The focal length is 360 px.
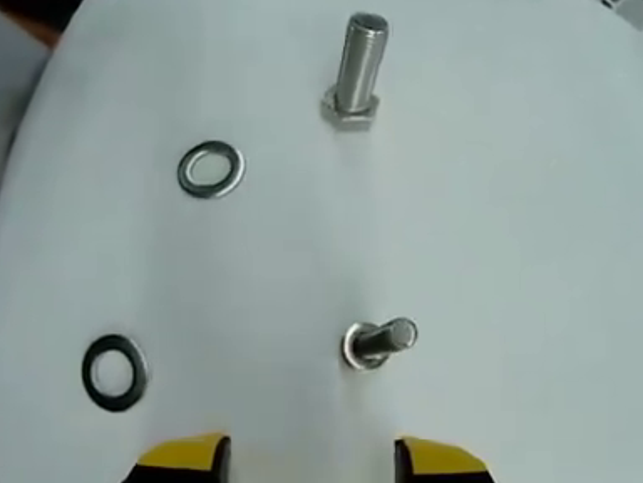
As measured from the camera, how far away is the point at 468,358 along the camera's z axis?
15.4cm

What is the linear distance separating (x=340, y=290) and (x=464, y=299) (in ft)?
0.207

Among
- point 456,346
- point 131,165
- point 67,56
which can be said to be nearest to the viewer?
point 456,346

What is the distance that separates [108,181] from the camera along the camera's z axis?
6.75 inches

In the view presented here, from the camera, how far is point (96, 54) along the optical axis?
215 mm

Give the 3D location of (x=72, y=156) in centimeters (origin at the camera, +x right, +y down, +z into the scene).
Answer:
(-15.0, -5.8, 17.6)

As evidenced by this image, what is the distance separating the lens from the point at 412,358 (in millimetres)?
152

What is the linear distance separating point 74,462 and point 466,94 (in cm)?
32.2

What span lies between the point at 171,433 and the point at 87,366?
5.2 centimetres

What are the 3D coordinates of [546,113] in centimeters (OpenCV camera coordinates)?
(18.1, -10.9, 23.3)

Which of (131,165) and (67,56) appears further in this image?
(67,56)

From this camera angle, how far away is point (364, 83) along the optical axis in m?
0.170

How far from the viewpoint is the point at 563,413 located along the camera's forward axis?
0.484 ft

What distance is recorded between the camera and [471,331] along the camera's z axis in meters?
0.160

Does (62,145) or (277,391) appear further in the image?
(62,145)

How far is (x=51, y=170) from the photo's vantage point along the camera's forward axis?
172mm

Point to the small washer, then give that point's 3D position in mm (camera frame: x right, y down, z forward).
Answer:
[114,373], at (-95, 58, 135)

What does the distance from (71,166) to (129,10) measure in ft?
0.596
